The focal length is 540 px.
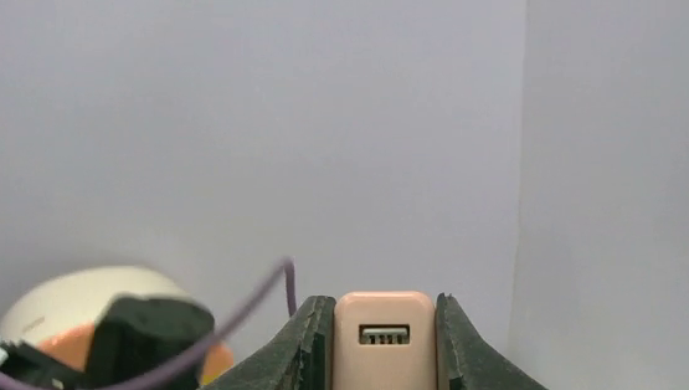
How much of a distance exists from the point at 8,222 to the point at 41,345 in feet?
0.699

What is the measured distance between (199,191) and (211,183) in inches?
0.73

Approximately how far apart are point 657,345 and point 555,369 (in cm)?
20.8

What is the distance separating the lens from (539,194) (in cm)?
74.8

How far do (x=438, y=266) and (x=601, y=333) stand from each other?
25.4 centimetres

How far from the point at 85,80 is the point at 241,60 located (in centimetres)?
17.0

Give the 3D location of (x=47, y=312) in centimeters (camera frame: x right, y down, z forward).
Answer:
(-28.7, 11.6, 54.9)

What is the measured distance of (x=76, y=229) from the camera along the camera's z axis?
66.4 cm

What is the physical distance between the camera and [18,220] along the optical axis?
2.122 ft

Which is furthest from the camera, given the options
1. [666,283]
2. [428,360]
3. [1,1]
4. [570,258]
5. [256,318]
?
[256,318]

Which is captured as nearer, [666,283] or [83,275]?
[666,283]

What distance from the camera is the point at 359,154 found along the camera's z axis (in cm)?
73.3

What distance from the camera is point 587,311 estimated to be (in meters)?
0.657

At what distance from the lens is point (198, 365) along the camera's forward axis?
1.159ft

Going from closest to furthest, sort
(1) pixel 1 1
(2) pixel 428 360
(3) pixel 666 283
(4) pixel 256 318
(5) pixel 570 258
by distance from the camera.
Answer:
(2) pixel 428 360, (3) pixel 666 283, (1) pixel 1 1, (5) pixel 570 258, (4) pixel 256 318

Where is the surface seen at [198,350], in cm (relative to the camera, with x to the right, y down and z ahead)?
(-9.1, 9.9, 34.4)

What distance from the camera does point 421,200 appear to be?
77.0cm

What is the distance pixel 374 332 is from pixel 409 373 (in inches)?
0.49

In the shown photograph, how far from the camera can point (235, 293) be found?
730 millimetres

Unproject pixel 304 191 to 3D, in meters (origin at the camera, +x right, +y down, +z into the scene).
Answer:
(-0.050, -0.003, 0.725)

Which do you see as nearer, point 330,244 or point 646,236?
point 646,236

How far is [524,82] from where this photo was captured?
2.529 feet

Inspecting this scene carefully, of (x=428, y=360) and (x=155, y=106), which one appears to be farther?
(x=155, y=106)
